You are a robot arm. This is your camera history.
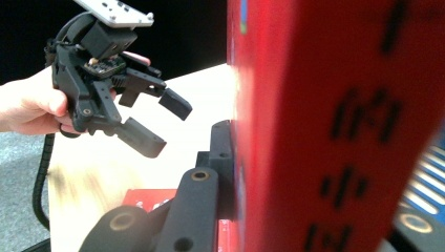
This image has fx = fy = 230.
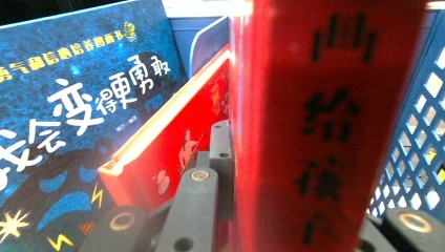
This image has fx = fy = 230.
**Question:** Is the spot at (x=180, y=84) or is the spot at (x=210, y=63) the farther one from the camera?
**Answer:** The spot at (x=180, y=84)

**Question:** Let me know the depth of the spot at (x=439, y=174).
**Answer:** About 15.3 cm

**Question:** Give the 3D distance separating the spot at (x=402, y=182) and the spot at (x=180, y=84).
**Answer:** About 23.2 cm

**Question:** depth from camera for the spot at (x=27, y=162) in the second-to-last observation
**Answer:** About 124.9 cm

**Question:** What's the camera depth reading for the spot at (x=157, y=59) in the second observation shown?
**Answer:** About 22.6 cm

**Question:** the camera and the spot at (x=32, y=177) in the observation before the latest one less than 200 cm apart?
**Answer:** Yes

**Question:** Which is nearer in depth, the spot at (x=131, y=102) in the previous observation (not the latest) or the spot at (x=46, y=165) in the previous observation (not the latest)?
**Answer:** The spot at (x=131, y=102) in the previous observation (not the latest)

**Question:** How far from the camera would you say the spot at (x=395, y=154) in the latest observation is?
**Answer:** About 21.5 cm

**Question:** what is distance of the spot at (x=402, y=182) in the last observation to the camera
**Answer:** About 19.3 cm

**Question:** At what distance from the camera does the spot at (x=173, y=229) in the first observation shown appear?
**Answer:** About 5.8 cm

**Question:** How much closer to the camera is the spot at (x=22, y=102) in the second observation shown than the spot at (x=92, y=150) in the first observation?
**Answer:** 22.5 cm

